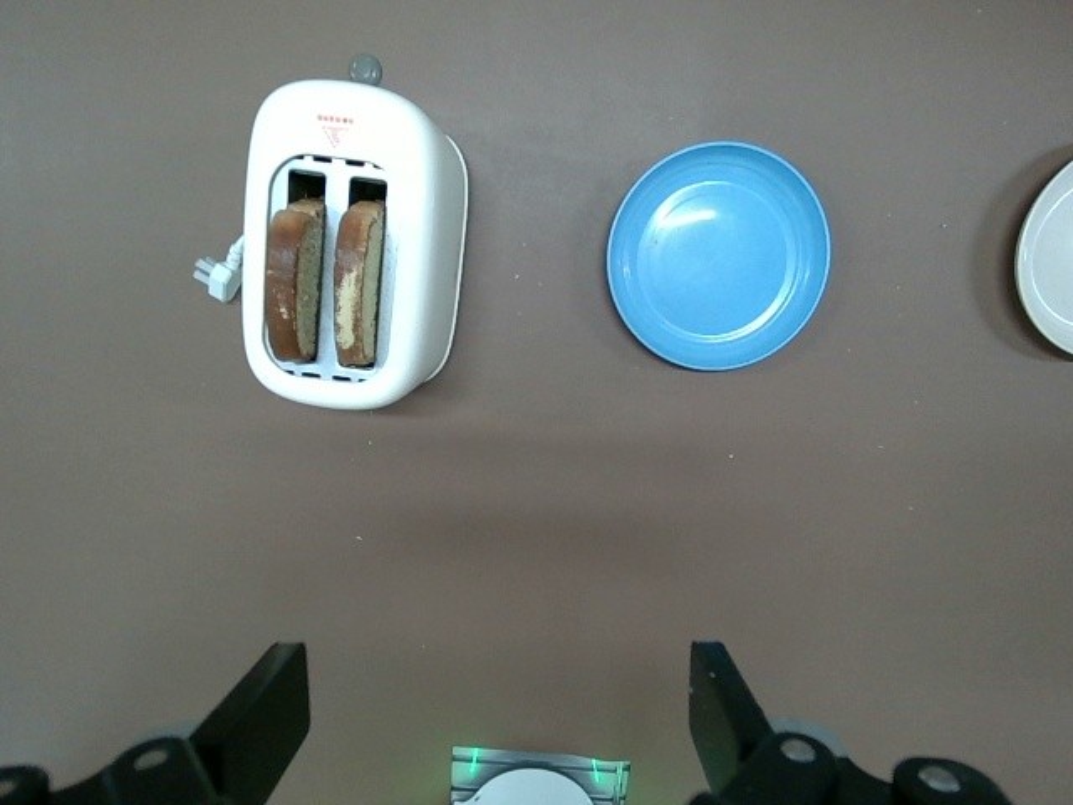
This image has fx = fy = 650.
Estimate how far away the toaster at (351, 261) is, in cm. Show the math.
True span ≈ 21.8 cm
Edges: (342, 409), (364, 84)
Span in pixels = sqrt((364 - 342)^2 + (409 - 84)^2) = 326 px
Depth = focal length * true span / span in pixels = 650 * 21.8 / 326 = 43.5 cm
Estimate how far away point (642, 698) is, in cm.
69.3
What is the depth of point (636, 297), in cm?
59.1
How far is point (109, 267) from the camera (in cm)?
60.1
